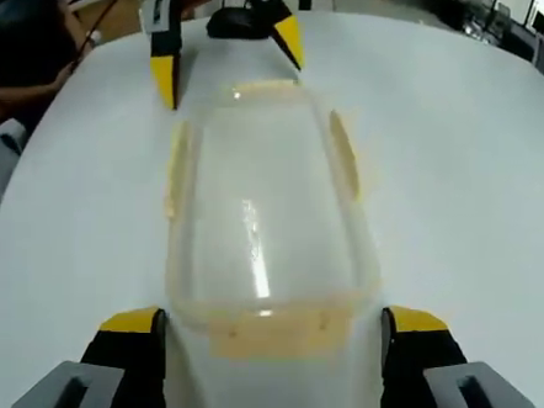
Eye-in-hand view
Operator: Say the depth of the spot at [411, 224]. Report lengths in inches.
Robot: 5.8 inches
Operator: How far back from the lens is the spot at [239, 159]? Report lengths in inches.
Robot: 6.9 inches
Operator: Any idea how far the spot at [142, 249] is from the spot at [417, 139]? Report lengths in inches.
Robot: 8.7 inches
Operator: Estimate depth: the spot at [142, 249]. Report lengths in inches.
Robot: 5.5 inches
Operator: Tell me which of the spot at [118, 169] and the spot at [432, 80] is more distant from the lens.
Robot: the spot at [432, 80]
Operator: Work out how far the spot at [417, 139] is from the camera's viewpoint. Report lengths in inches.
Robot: 7.5 inches
